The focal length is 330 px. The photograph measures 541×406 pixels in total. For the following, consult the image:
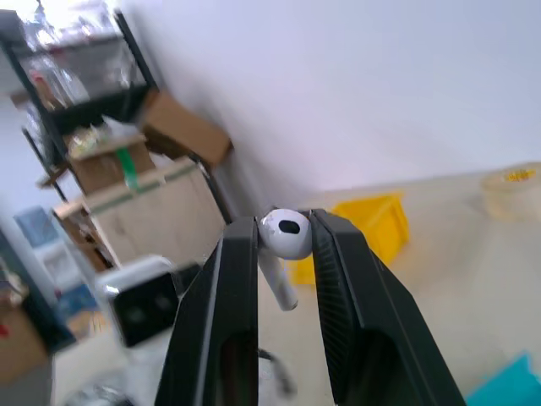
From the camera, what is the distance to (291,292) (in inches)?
4.88

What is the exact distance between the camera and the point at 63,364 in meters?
0.69

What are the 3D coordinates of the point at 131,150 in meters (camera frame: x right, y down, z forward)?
(-0.451, -0.170, 1.121)

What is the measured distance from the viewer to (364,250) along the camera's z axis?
7.3 cm

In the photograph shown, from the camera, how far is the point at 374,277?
2.62 inches

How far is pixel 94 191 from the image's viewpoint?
108.9cm

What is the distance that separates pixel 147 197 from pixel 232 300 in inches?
45.95

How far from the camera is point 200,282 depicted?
6.8 cm

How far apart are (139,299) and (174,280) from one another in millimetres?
26

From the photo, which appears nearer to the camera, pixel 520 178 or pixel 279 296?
pixel 279 296

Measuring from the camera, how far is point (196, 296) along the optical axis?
6.5 centimetres

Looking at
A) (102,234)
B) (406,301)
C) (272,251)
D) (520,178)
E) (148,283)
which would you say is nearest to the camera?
(406,301)

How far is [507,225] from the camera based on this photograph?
0.46 metres

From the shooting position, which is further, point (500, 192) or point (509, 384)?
point (500, 192)

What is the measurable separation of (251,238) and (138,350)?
18.4cm

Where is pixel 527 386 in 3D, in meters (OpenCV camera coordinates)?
(0.183, 0.129, 0.234)

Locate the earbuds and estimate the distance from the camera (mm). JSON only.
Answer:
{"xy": [283, 237], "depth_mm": 96}

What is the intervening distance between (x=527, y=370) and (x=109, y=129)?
1.20 metres
